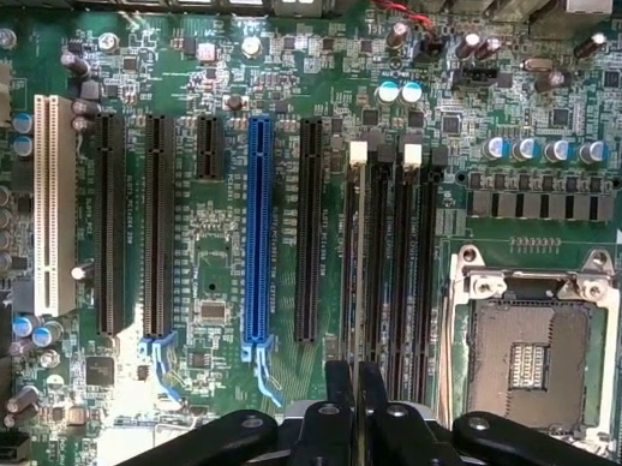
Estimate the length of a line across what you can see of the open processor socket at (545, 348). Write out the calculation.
Real size ≈ 7.7 cm
Edge pixels: (442, 341), (617, 353)
Size in the image = √((617 − 442)² + (353 − 341)²) = 175 px
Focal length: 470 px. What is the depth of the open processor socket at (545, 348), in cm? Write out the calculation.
Depth = focal length × real size / size in the image = 470 × 7.7 / 175 = 20.7 cm
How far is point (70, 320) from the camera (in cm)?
19.9
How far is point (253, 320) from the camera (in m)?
0.19
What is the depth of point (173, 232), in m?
0.20
